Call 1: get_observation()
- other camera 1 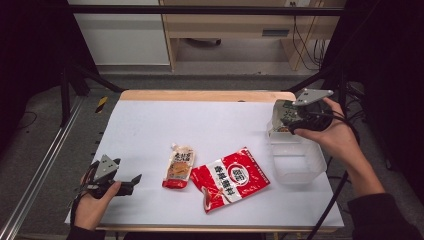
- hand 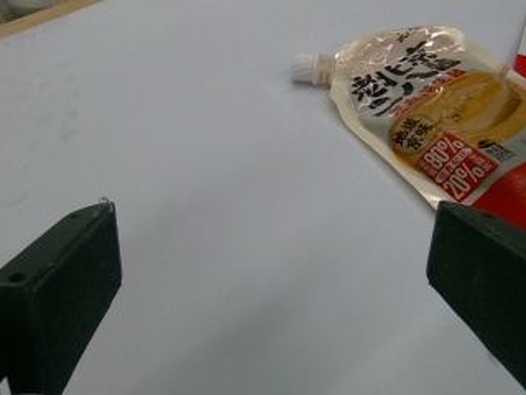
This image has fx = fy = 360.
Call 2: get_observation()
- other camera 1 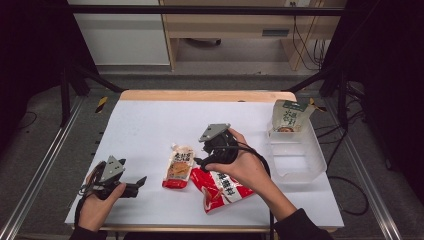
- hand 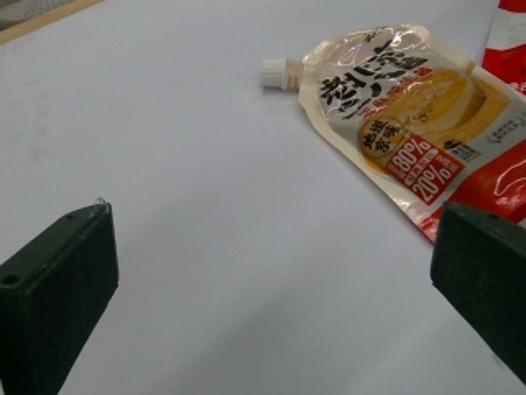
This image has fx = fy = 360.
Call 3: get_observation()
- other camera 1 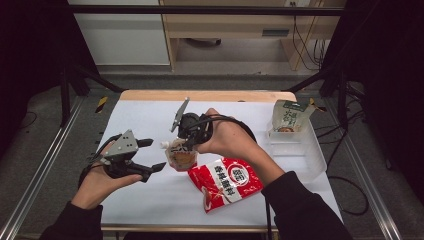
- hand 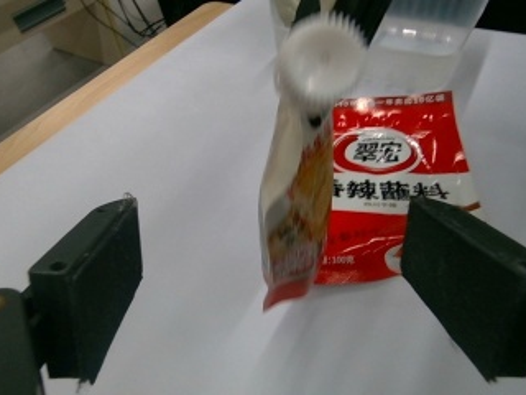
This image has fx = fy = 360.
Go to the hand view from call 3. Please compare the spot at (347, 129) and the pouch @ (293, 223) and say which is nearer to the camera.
the pouch @ (293, 223)
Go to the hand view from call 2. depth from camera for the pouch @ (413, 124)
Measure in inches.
7.3 in
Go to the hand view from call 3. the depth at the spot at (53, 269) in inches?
2.6 in
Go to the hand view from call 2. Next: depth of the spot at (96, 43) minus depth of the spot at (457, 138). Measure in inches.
5.2 in
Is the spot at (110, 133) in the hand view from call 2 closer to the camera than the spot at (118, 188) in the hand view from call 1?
no
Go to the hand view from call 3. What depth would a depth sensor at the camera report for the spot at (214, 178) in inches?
13.9 in
